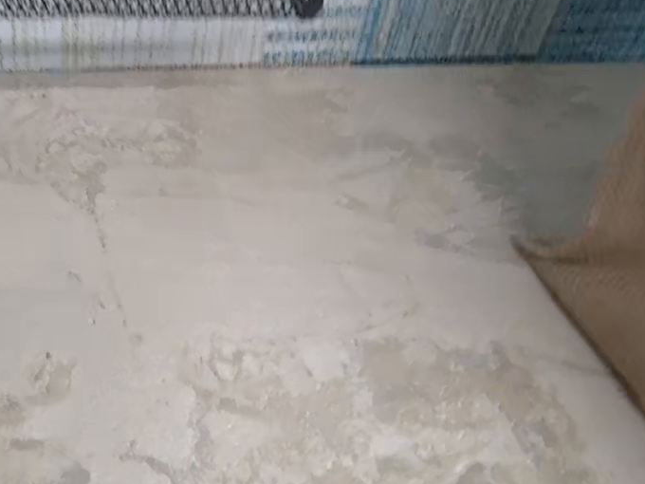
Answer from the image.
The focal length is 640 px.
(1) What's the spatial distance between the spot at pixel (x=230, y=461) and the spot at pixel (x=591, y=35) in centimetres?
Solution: 44.3
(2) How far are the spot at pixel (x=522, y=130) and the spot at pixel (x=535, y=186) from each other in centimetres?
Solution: 3.9
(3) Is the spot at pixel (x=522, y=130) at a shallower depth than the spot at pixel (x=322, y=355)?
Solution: no
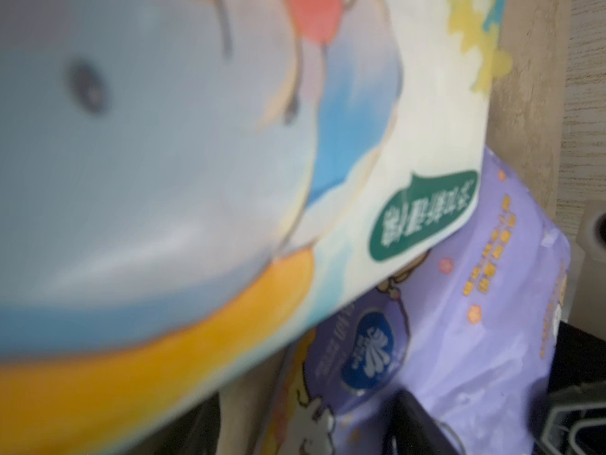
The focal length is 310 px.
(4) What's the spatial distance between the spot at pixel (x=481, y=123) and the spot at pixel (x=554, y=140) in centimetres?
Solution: 39.1
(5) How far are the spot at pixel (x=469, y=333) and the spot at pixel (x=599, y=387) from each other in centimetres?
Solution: 7.9
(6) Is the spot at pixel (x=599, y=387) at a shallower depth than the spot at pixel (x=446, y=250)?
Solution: no
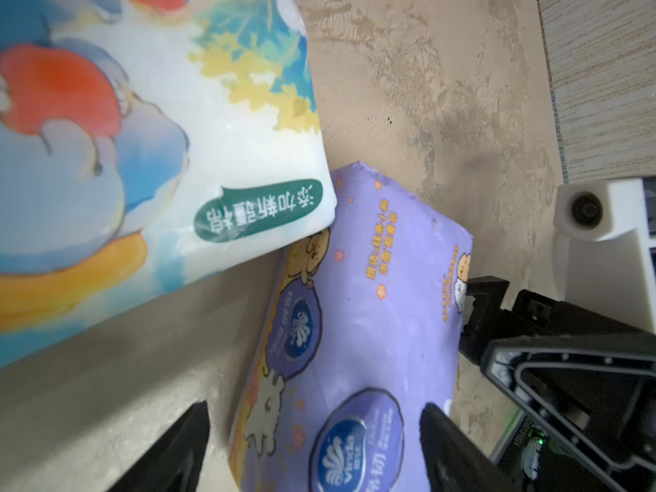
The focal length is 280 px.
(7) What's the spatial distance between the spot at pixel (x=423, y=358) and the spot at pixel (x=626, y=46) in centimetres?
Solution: 49.7
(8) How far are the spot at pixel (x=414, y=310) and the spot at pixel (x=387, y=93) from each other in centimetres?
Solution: 14.5
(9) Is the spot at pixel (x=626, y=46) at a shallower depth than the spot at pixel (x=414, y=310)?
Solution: no
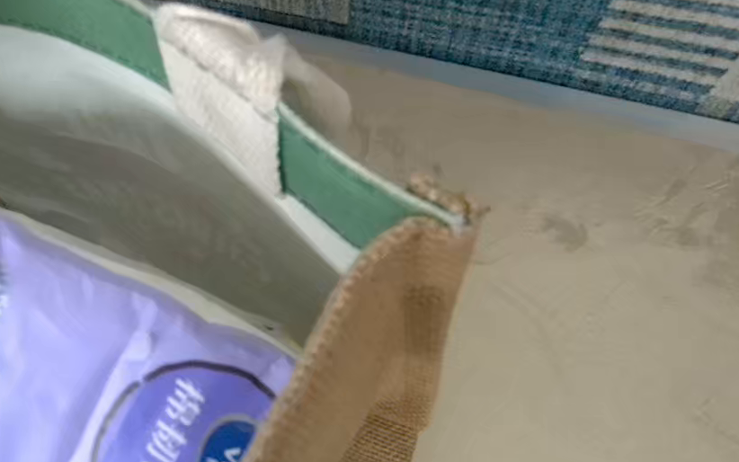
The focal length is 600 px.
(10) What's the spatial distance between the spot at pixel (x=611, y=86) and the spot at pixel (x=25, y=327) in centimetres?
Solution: 38.9
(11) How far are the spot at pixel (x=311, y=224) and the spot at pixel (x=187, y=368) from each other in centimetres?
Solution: 4.9
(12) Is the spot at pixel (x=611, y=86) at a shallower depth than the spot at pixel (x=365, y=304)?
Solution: no
